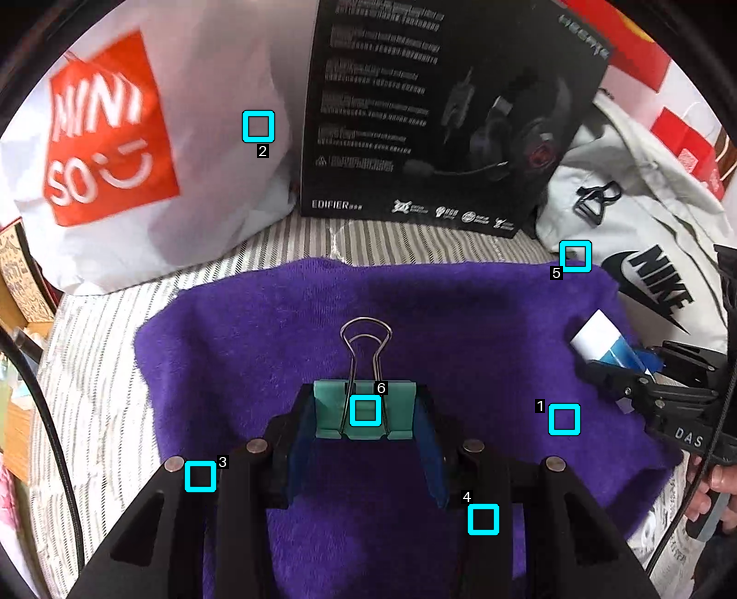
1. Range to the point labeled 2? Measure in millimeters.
122 millimeters
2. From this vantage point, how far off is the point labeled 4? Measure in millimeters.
47 millimeters
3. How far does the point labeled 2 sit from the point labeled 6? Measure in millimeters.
155 millimeters
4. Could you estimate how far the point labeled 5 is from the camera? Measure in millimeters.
222 millimeters
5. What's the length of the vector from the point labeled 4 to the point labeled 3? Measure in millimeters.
77 millimeters
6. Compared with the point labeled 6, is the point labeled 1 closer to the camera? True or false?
false
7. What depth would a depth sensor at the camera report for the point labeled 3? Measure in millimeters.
64 millimeters
